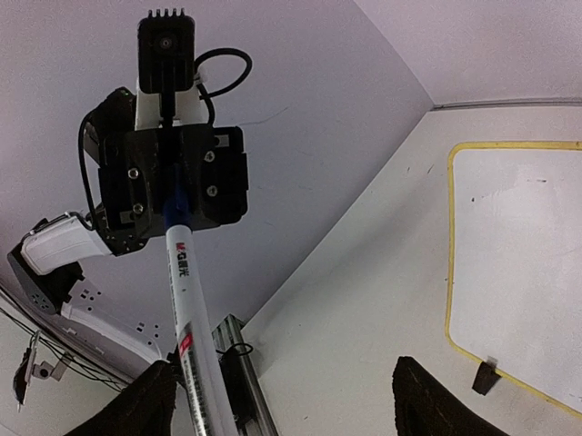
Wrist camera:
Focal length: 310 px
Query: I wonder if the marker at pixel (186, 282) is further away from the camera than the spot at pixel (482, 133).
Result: Nope
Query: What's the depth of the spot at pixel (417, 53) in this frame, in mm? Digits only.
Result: 631
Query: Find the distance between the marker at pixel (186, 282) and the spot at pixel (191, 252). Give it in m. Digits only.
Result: 0.014
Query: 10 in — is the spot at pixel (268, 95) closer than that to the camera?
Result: Nope
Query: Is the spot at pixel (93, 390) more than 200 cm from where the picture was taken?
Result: Nope
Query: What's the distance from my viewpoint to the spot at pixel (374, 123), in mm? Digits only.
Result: 703
